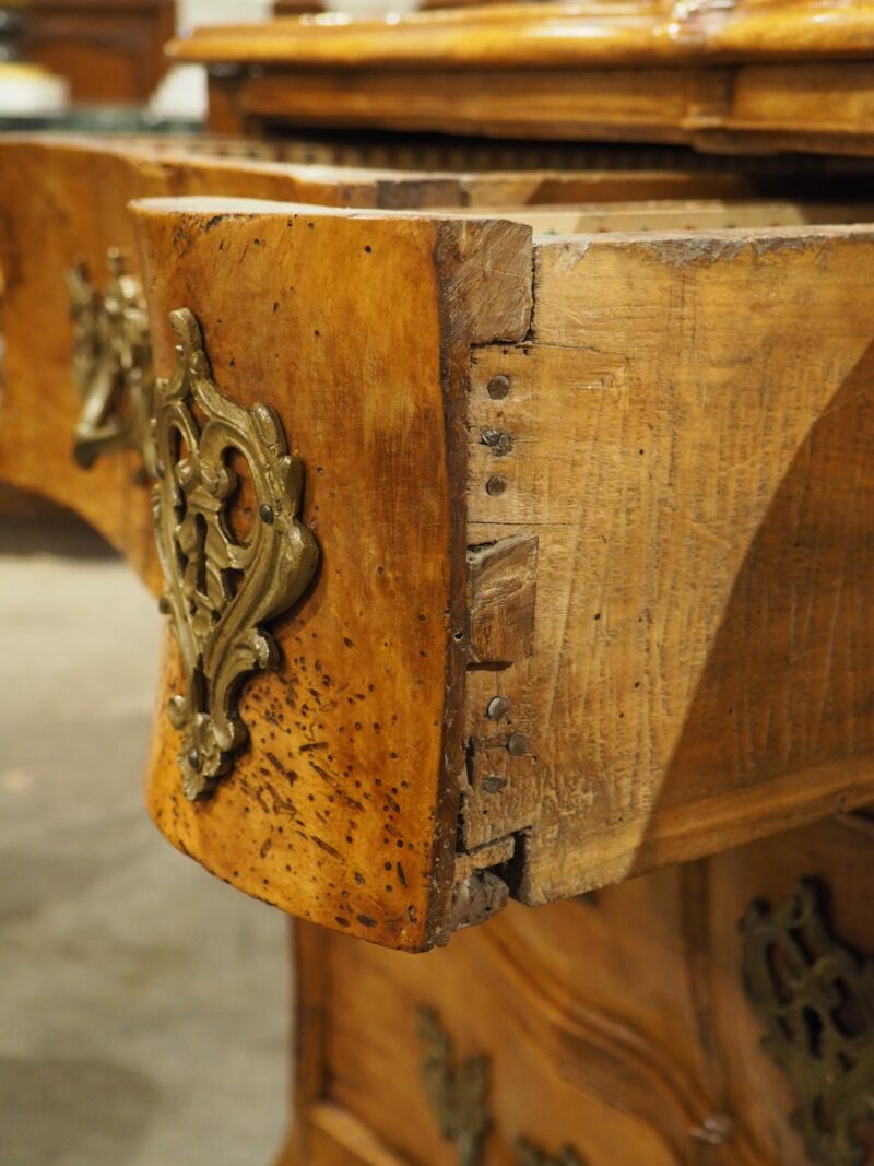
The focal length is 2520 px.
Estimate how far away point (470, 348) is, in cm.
51.1
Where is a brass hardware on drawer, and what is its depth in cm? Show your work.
Pixel: (212, 551)
Endpoints: (185, 309), (212, 785)
Apparent size = √((212 - 185)² + (785 - 309)²) = 477 px
Physical size ≈ 10.8 cm
Depth = focal length · physical size / apparent size = 2520 · 10.8 / 477 = 57.1 cm
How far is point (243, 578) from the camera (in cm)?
56.6
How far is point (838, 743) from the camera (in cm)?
59.7
